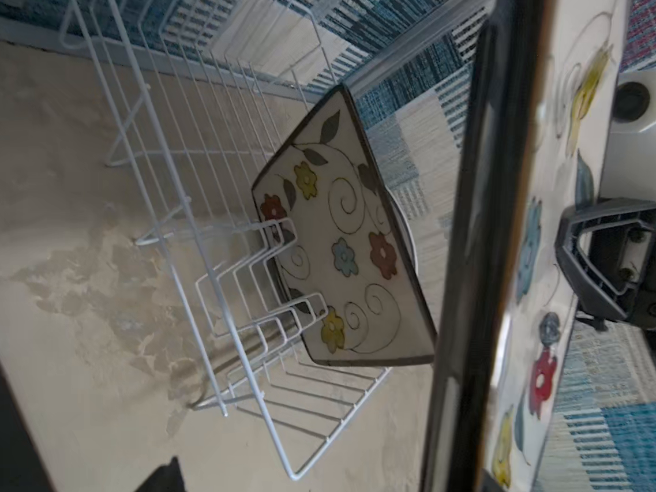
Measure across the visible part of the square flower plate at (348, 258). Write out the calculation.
True span: about 21.3 cm
Opposite edges: (291, 135), (384, 365)
Span in pixels = sqrt((384 - 291)^2 + (365 - 135)^2) = 248 px
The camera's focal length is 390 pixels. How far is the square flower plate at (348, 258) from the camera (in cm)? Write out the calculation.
Distance from the camera = focal length * true span / span in pixels = 390 * 21.3 / 248 = 33.5 cm
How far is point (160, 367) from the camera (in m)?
0.342
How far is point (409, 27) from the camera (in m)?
0.702
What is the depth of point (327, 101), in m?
0.308
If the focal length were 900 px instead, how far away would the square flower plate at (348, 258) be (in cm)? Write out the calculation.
Distance from the camera = focal length * true span / span in pixels = 900 * 21.3 / 248 = 77.3 cm
